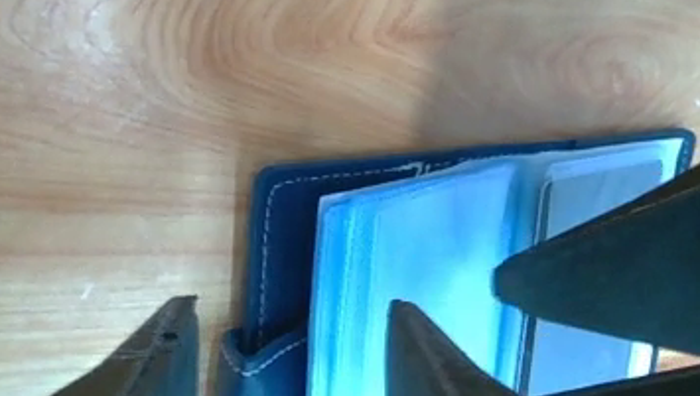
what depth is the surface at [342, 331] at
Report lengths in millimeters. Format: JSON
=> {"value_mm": 197}
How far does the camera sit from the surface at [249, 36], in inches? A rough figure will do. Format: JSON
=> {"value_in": 7}
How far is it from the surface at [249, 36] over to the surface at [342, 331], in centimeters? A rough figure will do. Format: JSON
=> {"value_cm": 7}
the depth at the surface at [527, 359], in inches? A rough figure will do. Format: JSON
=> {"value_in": 10}
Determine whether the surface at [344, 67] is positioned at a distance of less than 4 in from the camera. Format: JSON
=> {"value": false}
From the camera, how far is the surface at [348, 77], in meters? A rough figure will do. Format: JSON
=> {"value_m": 0.20}
